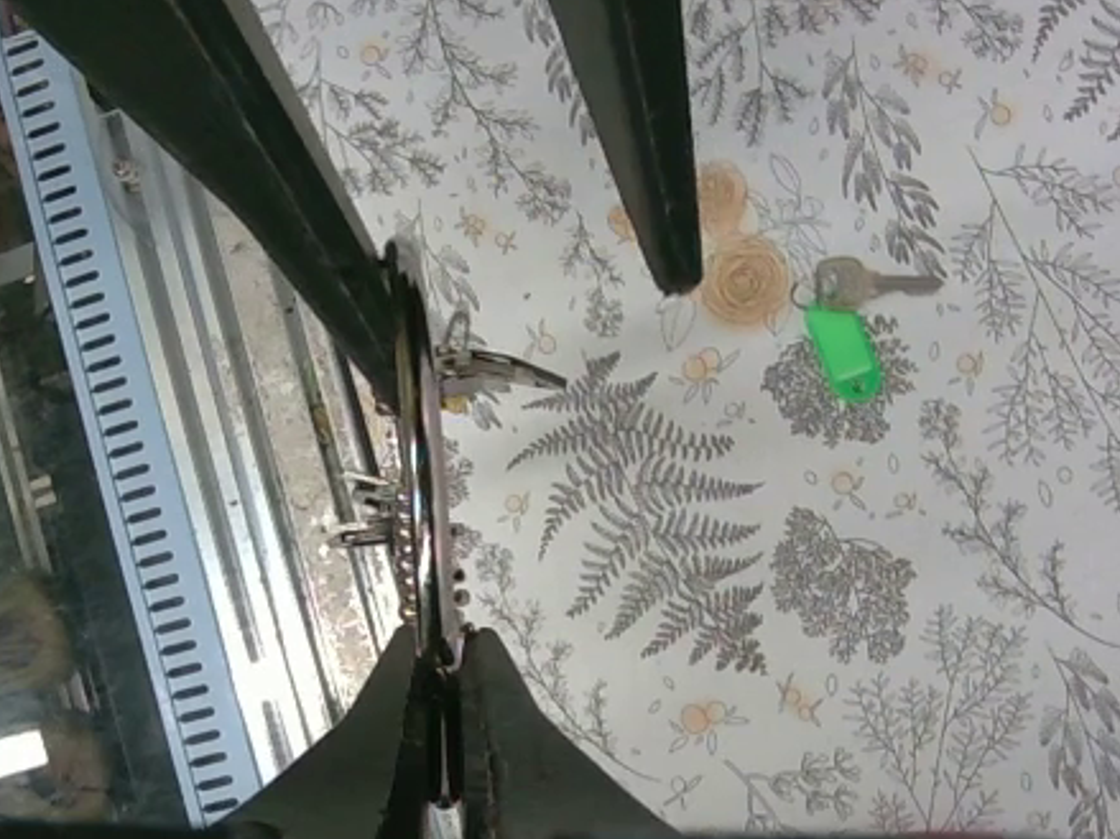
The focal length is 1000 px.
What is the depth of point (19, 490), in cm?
49.1
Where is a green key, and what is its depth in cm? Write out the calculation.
Position in the image: (840, 337)
Opposite edges: (828, 309), (865, 399)
Apparent size = sqrt((865 - 828)^2 + (399 - 309)^2) = 97 px
Real size: about 4.2 cm
Distance from the camera = focal length * real size / apparent size = 1000 * 4.2 / 97 = 43.3 cm
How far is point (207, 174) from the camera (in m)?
0.112
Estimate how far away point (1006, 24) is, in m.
0.422
